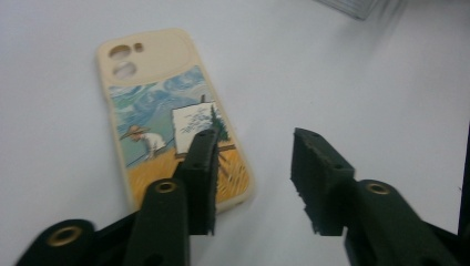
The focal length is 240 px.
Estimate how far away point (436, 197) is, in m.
0.183
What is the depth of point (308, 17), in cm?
27.2
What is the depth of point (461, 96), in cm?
23.7
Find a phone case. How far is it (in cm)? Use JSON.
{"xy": [163, 102], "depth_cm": 18.3}
